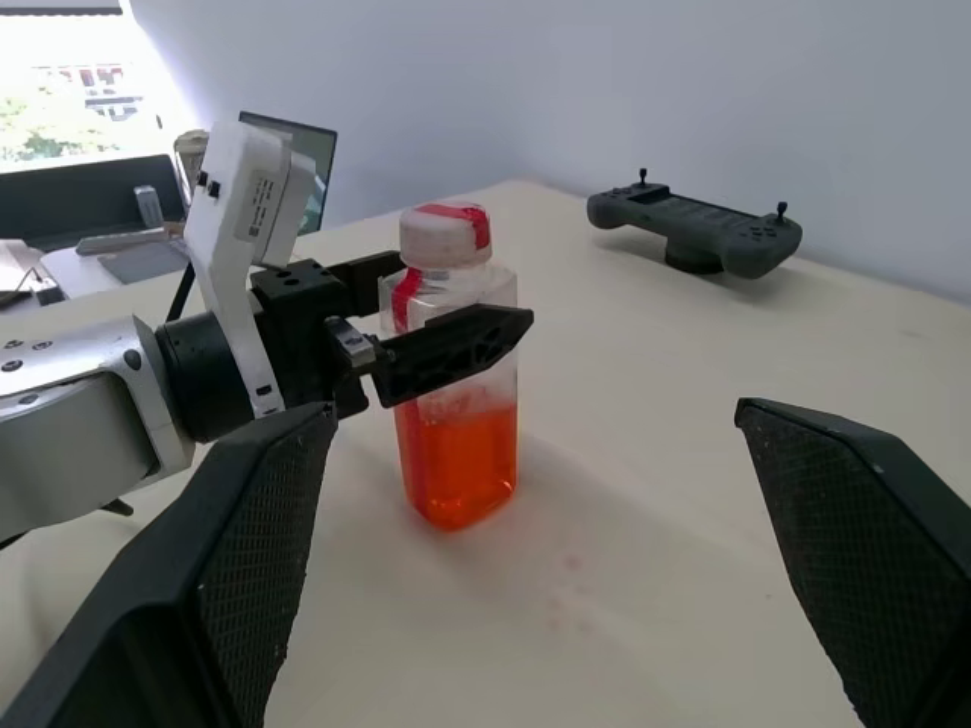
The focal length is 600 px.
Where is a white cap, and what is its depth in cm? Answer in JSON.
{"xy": [443, 234], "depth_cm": 23.0}
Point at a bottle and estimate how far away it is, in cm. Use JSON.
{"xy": [457, 431], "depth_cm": 26.7}
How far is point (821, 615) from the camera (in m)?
0.079
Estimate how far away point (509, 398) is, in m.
0.277
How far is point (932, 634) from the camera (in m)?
0.060
